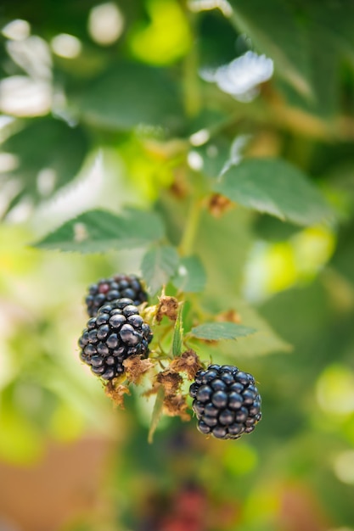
object length the cluster of blackberries at column 133, row 338	6.1 cm
the small green leaflet at column 105, row 231 length	4.6 cm
breadth of the blackberry at column 114, row 338	2.0 cm
est. distance the cluster of blackberries at column 133, row 338 to the small green leaflet at column 105, row 231	6.5 cm
